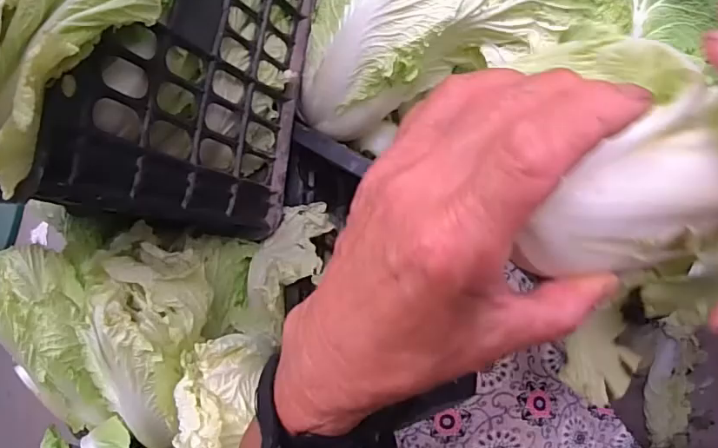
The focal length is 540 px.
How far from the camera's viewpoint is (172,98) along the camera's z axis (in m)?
0.417

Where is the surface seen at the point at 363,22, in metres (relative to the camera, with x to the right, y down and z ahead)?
(-0.002, -0.176, 0.452)

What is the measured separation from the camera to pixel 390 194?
16.0 centimetres

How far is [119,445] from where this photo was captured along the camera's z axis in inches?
18.37

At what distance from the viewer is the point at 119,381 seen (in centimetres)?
45.4

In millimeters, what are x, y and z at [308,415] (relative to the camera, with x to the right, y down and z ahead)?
(-23, 72, 194)

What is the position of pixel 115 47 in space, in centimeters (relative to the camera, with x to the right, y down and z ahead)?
(-18.1, -11.4, 33.8)

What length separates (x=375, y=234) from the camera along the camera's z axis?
16.3 cm

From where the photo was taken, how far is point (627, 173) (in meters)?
0.158

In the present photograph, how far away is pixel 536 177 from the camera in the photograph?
130 millimetres

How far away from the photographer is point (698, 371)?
0.528 meters

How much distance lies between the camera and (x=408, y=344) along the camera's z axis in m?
0.163

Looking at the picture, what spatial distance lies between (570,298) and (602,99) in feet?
0.242

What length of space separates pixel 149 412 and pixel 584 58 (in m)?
0.478
